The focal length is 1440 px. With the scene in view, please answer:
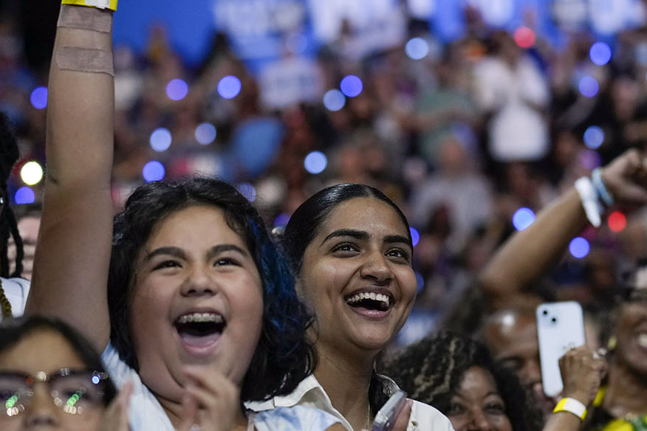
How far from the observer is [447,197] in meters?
9.75

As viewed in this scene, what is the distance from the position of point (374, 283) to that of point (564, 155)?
7.56 meters

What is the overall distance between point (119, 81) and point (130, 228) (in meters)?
8.99

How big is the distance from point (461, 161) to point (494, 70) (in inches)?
50.2

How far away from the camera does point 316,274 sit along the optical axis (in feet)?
9.44

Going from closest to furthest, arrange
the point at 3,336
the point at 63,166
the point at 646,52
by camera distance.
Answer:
1. the point at 3,336
2. the point at 63,166
3. the point at 646,52

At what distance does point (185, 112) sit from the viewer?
10602 millimetres

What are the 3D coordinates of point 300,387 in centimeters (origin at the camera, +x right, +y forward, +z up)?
(-4, 250, -30)

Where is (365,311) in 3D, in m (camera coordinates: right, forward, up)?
(0.08, 2.80, -0.19)

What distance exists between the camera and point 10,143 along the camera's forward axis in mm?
2843

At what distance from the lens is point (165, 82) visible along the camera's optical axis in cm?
1131

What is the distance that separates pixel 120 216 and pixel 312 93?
8.79m

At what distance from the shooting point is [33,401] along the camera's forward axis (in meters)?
1.74

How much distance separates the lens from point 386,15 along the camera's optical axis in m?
11.8

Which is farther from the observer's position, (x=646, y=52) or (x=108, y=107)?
(x=646, y=52)

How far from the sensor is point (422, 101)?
10.7 meters

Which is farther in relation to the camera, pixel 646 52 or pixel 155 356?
pixel 646 52

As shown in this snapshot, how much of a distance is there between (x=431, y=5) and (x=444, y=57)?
1092 millimetres

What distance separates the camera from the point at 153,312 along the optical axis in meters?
2.21

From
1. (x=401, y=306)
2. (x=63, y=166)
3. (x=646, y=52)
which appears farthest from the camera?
(x=646, y=52)

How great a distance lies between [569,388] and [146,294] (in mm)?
1365

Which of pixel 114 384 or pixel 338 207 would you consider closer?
pixel 114 384

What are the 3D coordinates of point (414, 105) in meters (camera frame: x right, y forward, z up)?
(0.68, 10.74, 0.82)
